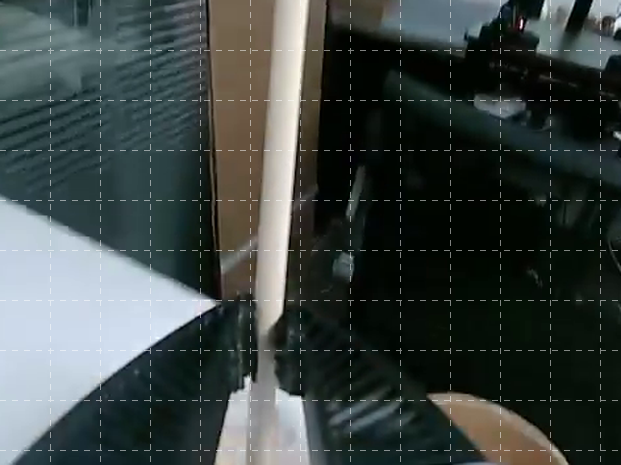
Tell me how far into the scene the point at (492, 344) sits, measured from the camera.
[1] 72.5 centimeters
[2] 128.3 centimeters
1

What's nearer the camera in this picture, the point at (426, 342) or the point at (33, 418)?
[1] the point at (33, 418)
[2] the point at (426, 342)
1

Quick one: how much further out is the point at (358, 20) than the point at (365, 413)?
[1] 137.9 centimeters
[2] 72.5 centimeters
1

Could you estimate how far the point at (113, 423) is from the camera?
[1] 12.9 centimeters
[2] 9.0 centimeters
2

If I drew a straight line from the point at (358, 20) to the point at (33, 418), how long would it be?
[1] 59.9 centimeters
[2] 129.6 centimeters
2

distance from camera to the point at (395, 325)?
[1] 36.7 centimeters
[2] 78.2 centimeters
2

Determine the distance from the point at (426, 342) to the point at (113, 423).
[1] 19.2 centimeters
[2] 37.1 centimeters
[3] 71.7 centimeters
3

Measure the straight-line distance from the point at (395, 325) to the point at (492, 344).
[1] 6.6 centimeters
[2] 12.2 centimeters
2

